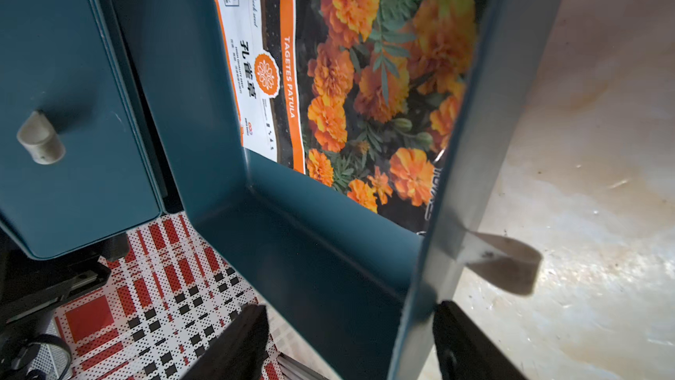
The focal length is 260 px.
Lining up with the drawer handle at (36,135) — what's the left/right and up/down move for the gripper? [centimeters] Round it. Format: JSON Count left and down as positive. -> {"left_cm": 16, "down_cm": -5}
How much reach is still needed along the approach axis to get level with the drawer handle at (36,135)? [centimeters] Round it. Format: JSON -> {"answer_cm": 6}
